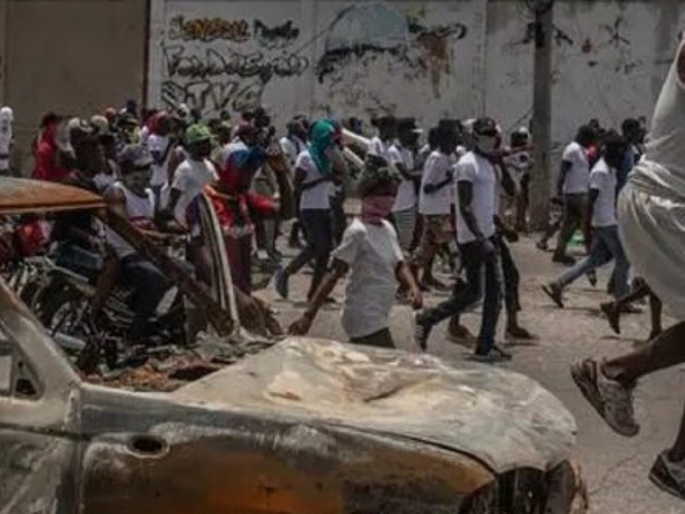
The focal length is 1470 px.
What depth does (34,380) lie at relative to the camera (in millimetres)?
4080

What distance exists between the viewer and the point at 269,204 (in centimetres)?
1326

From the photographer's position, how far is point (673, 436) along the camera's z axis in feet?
28.6

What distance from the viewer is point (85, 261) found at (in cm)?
954

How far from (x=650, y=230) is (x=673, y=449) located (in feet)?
2.50

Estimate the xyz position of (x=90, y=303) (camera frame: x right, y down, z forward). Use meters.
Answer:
(-1.53, 0.28, 8.99)

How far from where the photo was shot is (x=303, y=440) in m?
3.81

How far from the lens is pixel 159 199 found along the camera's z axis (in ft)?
42.2

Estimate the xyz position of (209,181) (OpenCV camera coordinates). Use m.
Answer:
(-1.07, -0.61, 11.84)

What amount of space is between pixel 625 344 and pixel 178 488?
28.4 ft

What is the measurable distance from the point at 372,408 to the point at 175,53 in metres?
24.6

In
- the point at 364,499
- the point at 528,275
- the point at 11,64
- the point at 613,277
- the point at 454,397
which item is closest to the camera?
the point at 364,499

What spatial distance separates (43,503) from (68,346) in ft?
3.85

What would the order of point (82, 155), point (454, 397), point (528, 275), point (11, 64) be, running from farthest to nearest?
point (11, 64), point (528, 275), point (82, 155), point (454, 397)

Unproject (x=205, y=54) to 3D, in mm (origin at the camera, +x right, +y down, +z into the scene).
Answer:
(-2600, -3851, 28011)

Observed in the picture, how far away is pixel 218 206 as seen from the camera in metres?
11.5

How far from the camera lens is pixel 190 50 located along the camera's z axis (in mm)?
28114

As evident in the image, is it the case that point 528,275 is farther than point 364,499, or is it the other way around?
point 528,275

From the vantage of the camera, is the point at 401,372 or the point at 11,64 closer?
the point at 401,372

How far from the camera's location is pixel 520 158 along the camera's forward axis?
2042cm

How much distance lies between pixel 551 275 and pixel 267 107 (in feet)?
39.9

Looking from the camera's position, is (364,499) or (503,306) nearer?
(364,499)

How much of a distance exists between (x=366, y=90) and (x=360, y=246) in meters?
18.9
